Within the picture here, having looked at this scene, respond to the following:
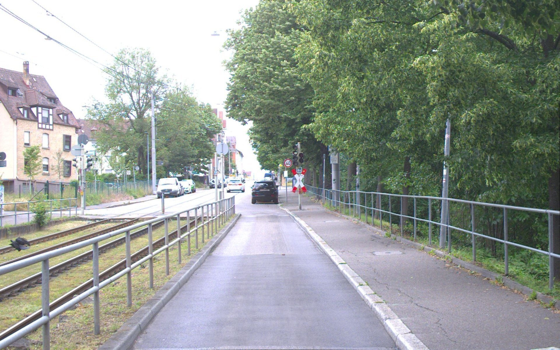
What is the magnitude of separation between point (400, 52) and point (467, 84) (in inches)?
83.1

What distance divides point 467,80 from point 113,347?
566 centimetres

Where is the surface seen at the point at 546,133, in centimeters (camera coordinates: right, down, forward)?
(325, -46, 1208)

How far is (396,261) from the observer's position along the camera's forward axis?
54.9 ft

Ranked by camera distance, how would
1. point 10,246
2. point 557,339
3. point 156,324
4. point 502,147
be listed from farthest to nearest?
point 10,246 → point 502,147 → point 156,324 → point 557,339

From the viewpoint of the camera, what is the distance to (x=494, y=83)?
1194 centimetres

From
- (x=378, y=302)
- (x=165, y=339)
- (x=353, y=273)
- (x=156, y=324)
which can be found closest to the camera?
(x=165, y=339)

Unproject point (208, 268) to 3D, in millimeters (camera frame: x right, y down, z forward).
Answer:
(-1187, 1658, 17153)

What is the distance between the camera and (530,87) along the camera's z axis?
12.6 m

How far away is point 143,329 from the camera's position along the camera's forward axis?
30.8 feet

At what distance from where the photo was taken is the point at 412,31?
1374cm

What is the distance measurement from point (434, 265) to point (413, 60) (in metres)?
3.35

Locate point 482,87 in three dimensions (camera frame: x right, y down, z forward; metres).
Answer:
(2.45, -1.00, 11.98)

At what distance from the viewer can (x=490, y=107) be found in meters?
11.7

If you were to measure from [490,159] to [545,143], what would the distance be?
2.30 m

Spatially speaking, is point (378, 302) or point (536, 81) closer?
point (378, 302)

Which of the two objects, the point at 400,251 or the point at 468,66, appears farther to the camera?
the point at 400,251

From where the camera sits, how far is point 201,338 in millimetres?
9449

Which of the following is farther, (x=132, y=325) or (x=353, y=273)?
(x=353, y=273)

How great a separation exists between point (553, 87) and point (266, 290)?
453 cm

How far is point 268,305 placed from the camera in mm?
11838

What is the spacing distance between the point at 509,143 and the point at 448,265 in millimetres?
3787

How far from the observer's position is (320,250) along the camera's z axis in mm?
21856
